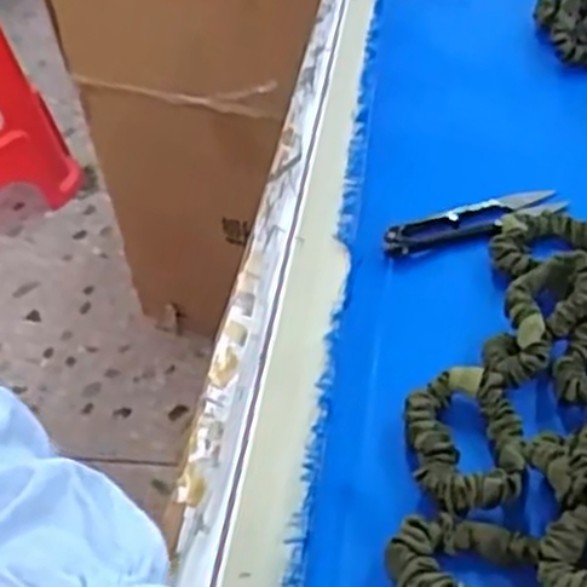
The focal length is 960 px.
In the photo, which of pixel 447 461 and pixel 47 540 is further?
pixel 447 461

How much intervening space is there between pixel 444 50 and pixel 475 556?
35.0 centimetres

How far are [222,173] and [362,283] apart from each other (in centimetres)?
72.5

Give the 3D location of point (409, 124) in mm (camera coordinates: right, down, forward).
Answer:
(69, -99, 559)

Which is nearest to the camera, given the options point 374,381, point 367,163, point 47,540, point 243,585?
point 47,540

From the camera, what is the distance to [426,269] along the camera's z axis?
47.9cm

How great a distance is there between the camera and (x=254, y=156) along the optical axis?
44.36 inches

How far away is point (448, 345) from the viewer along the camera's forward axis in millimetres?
433

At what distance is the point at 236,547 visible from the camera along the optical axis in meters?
0.376

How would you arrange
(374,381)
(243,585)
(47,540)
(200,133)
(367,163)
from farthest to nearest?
(200,133)
(367,163)
(374,381)
(243,585)
(47,540)

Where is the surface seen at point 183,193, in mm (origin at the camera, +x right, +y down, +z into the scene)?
(-134, -126, 1237)

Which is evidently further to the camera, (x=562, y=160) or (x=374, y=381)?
(x=562, y=160)

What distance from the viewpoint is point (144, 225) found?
1.314 m

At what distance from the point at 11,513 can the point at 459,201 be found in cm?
28.9

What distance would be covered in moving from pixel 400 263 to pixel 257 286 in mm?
72

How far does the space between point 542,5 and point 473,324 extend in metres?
0.286

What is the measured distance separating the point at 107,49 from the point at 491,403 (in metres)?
0.809

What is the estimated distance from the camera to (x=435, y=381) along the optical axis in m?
0.407

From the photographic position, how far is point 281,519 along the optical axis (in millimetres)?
378

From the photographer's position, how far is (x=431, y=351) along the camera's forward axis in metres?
0.431

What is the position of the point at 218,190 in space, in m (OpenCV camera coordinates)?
(-0.088, -0.126, 1.201)

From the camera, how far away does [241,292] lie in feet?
1.582

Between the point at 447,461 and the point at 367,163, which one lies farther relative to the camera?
the point at 367,163
